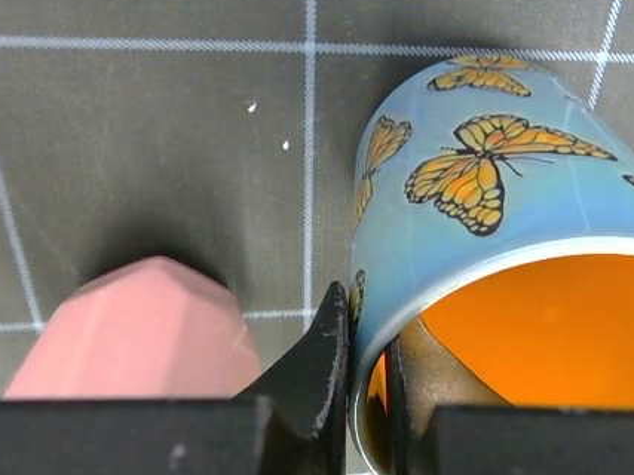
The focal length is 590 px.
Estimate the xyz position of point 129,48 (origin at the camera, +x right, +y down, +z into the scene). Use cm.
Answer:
(-5.7, -5.9, 18.6)

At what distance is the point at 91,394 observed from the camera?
15.2cm

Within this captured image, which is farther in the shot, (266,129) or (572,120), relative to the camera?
(266,129)

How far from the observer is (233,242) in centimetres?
22.4

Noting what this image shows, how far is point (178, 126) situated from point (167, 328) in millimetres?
67

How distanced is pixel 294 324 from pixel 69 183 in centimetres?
10.1

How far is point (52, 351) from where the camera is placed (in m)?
0.173

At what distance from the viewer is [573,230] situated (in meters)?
0.096

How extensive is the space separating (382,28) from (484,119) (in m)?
0.064

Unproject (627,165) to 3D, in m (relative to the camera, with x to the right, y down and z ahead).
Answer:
(0.066, -0.015, 0.117)

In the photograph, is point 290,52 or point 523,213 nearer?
point 523,213

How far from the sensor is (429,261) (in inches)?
4.12

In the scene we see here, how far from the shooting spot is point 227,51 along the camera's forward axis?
18.8cm

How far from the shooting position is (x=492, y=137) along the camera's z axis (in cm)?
13.0

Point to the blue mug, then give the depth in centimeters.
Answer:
[544,205], 10.3 centimeters

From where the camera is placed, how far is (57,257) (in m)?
0.222

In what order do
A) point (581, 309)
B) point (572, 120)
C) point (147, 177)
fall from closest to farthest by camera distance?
point (572, 120) → point (581, 309) → point (147, 177)

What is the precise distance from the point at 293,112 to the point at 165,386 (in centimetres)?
9.7
